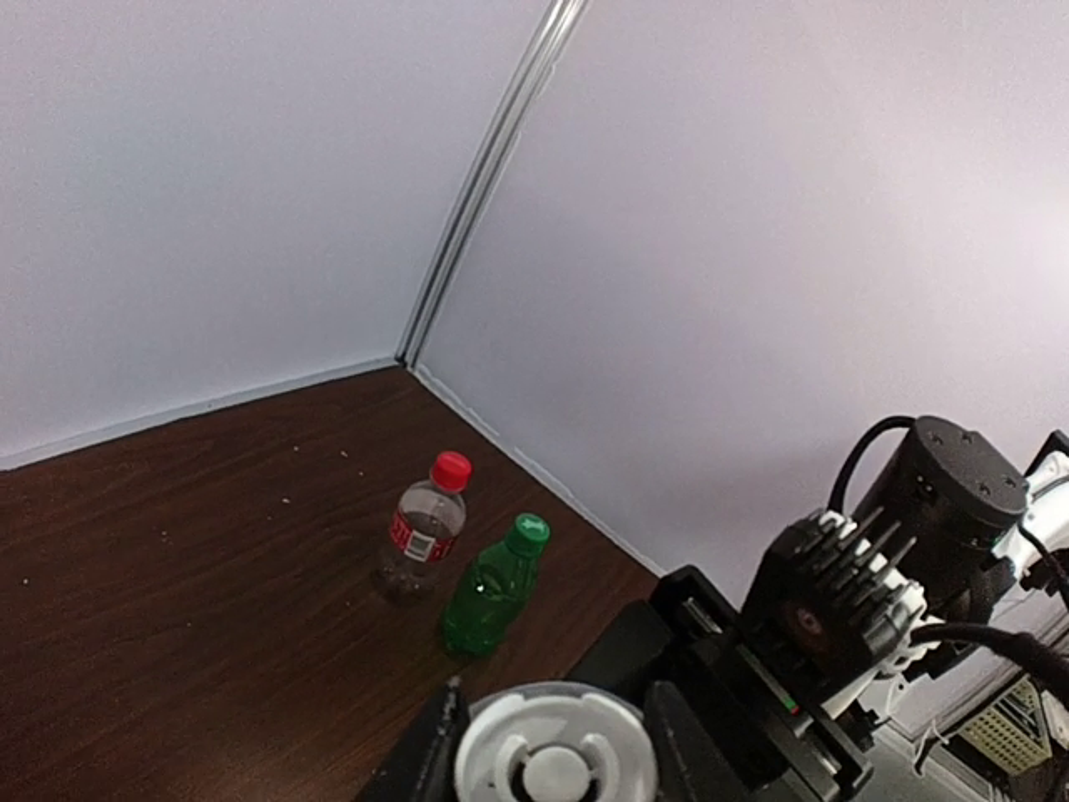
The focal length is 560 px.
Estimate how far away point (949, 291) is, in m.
0.51
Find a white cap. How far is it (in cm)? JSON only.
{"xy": [552, 757], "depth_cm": 7.7}
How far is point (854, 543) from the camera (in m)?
0.11
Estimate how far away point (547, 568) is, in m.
0.64
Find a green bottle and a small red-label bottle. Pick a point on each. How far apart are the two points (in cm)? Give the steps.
Green bottle: at (488, 588), depth ≈ 44.3 cm
Small red-label bottle: at (421, 532), depth ≈ 46.4 cm
Difference in the image plane ≈ 7.3 cm
Depth difference = 46.4 − 44.3 = 2.1 cm
Total distance = √(difference in the image plane² + depth difference²) = √(7.3² + 2.1²) = 7.6 cm
